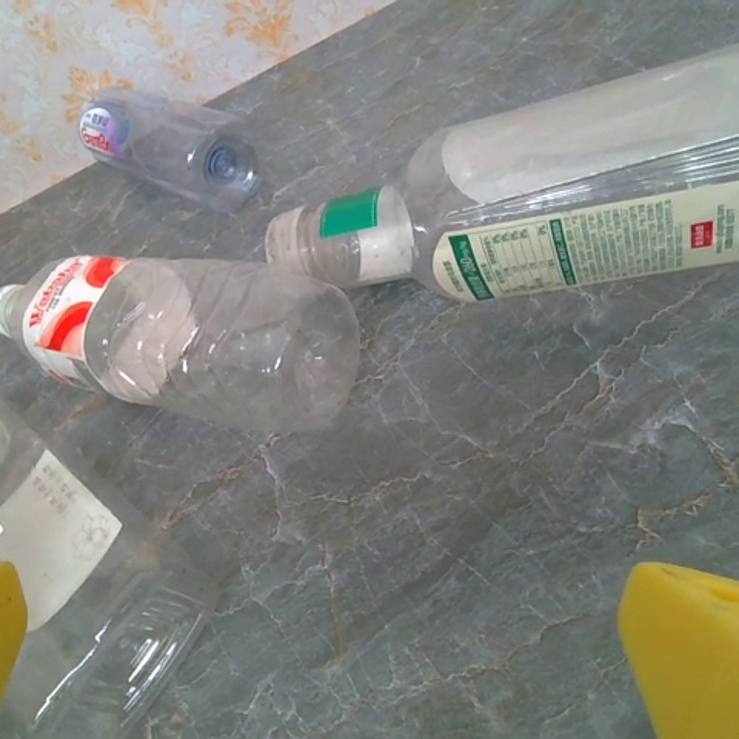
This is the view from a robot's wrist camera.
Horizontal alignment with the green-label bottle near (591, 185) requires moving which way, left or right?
right
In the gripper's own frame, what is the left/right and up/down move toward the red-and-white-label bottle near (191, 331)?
5.1 centimeters left, 2.0 centimeters down
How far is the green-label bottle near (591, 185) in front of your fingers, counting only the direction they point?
13.2 centimeters
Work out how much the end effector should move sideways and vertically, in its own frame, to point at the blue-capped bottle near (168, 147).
8.9 centimeters left, 3.3 centimeters up
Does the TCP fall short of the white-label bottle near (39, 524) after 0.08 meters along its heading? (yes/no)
yes
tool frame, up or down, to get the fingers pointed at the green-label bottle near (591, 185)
up
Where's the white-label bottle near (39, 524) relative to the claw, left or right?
left
